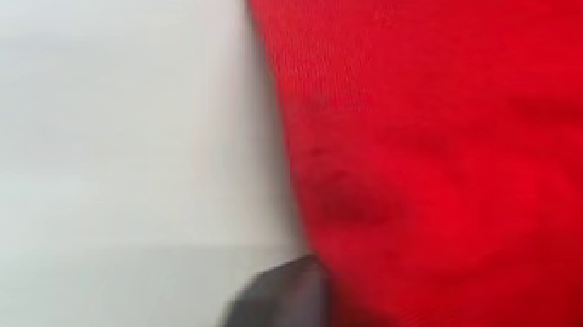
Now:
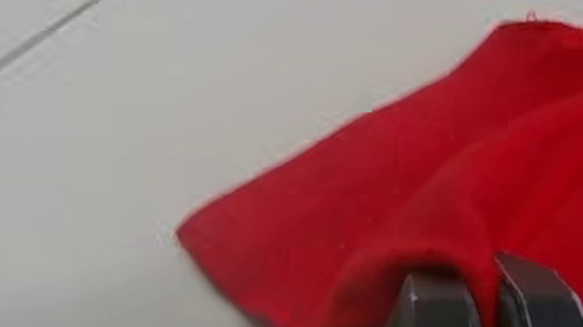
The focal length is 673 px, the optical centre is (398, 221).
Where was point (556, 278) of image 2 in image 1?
on the gripper
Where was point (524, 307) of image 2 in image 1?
on the gripper
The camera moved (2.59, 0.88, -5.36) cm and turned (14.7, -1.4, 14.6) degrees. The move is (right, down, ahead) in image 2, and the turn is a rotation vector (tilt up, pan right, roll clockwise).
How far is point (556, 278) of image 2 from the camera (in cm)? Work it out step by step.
Match in image 1: it moves with the camera, so can't triangulate
Estimated depth ≈ 8.0 cm
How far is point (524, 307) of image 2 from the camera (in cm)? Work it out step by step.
Match in image 1: it moves with the camera, so can't triangulate
Estimated depth ≈ 7.1 cm
